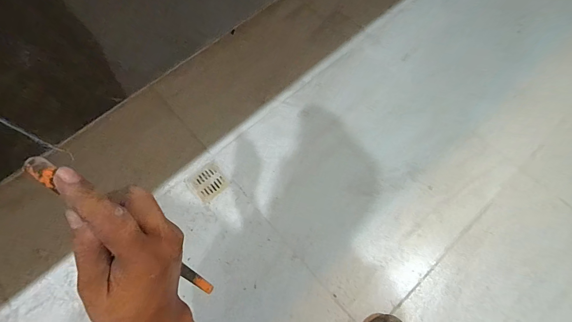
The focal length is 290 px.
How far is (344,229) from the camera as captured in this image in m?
0.73

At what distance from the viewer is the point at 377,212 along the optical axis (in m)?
0.75

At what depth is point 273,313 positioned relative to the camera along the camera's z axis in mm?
685

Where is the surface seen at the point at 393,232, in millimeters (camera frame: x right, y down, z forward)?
(272, 180, 737)

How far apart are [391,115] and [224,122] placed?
0.50m

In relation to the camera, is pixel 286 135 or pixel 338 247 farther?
pixel 286 135

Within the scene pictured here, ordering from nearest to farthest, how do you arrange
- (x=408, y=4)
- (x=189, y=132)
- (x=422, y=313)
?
(x=422, y=313), (x=189, y=132), (x=408, y=4)

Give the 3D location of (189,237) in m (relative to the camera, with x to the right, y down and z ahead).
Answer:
(-0.250, 0.198, 0.748)

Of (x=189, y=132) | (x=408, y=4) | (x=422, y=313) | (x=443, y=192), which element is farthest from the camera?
(x=408, y=4)

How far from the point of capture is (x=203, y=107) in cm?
91.5

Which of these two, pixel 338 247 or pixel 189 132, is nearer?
pixel 338 247

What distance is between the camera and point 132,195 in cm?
21.7

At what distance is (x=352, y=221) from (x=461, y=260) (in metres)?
0.27

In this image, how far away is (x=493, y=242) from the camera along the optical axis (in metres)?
0.69

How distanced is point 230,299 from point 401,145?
1.973 ft

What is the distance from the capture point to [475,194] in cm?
75.5

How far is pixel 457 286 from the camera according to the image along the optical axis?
682 millimetres

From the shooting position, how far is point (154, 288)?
20.9 centimetres

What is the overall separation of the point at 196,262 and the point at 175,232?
0.54 metres

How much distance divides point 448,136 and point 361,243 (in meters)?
0.39

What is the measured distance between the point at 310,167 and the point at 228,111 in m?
0.32

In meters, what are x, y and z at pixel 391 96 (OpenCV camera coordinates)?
(0.318, -0.193, 0.876)
